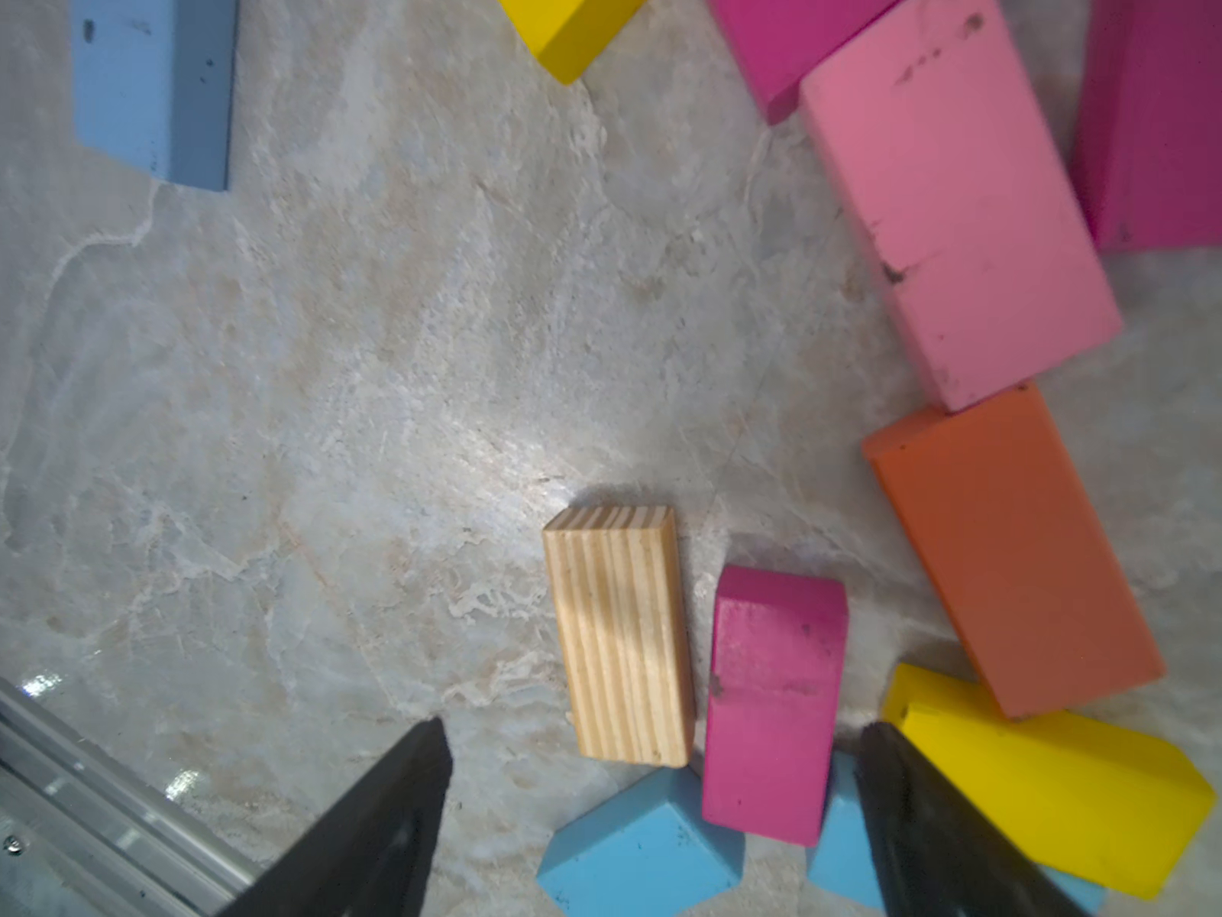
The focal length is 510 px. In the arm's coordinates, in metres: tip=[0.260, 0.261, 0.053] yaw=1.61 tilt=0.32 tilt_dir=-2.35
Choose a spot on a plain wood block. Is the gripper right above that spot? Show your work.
Plain wood block: pixel (619, 636)
Spot straight below the gripper: (699, 634)
Gap right in the image ≈ -0.018 m
Gap up in the image ≈ 0.004 m
Image right, in the arm's axes = (cos(yaw), sin(yaw)) = (cos(1.61), sin(1.61)) = (-0.039, 0.999)
Image up, in the arm's axes = (-sin(yaw), cos(yaw)) = (-0.999, -0.039)
Move = gap right × image right + gap up × image up = -0.018 × (-0.039, 0.999) + 0.004 × (-0.999, -0.039) = (-0.003, -0.018) m
Target = tip + move = (0.260, 0.261) + (-0.003, -0.018) = (0.257, 0.243) m
Length of the move = √((-0.003)² + (-0.018)²) = 0.018 m
Lined up (within 0.02 m)? 0.018 < 0.02, so yes
